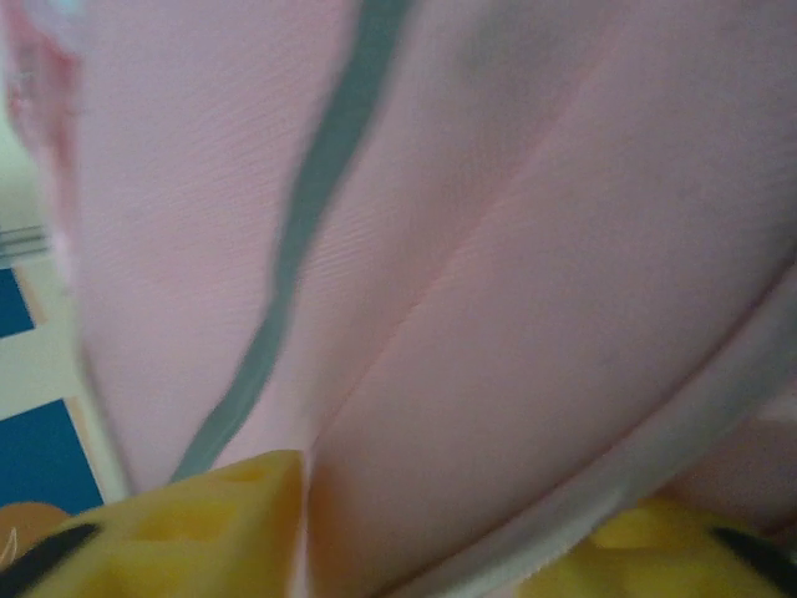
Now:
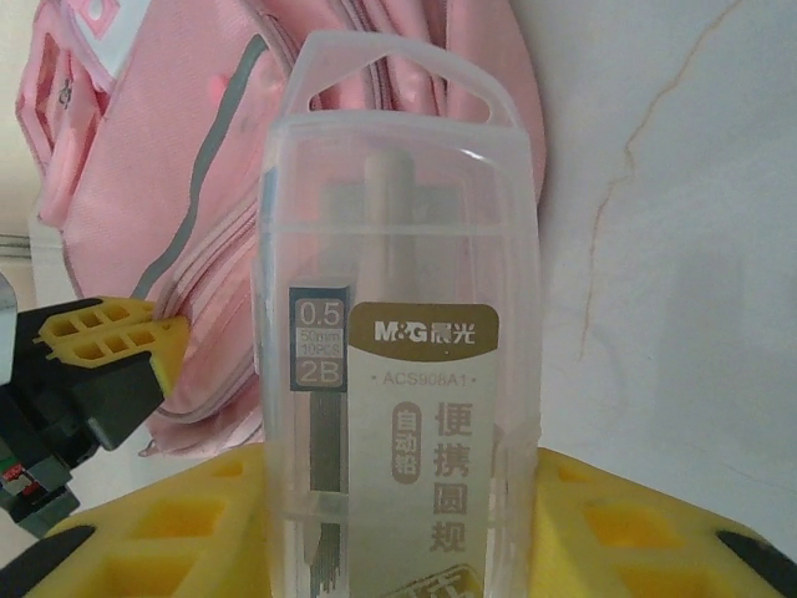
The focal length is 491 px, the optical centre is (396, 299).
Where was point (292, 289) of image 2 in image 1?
moved
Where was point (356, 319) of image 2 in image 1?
moved
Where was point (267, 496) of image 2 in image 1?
on the gripper
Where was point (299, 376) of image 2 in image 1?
moved
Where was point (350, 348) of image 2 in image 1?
moved
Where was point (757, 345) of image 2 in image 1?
out of view
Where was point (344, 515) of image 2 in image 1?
out of view
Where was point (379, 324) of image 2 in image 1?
out of view
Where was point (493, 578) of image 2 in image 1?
moved
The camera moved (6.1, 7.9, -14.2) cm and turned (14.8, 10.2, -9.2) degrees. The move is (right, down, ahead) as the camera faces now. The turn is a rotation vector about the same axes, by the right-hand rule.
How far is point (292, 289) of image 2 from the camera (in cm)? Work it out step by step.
Match in image 1: it moved, so can't triangulate
Depth by eye ≈ 8.1 cm
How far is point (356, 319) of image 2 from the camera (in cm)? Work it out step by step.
Match in image 1: it moved, so can't triangulate
Depth by eye ≈ 7.7 cm
